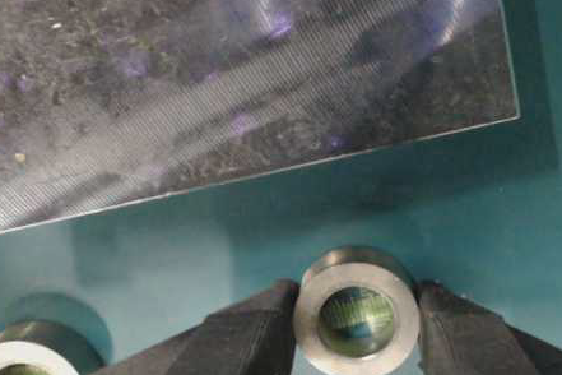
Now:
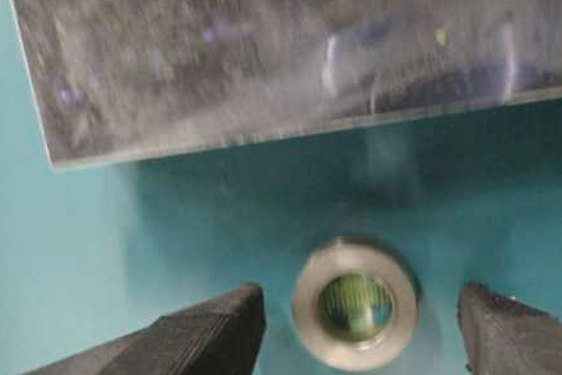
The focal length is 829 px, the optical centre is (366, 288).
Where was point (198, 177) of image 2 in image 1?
out of view
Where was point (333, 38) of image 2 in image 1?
out of view
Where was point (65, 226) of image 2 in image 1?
out of view
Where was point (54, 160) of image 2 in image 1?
out of view
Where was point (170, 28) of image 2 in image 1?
out of view
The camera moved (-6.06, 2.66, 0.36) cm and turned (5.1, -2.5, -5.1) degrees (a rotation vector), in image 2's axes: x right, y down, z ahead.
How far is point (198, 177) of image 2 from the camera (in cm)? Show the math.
Same point in image 1: out of view, so can't triangulate
Depth by eye ≈ 17.0 cm
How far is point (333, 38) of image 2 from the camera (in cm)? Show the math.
Same point in image 1: out of view, so can't triangulate
Depth by eye ≈ 13.6 cm
